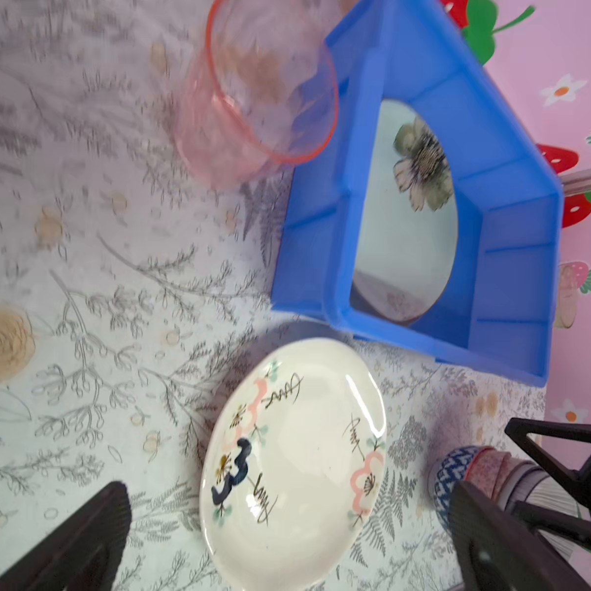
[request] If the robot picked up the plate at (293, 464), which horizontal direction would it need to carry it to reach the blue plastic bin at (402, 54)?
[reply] Right
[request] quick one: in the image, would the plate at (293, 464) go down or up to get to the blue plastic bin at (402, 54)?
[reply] Up
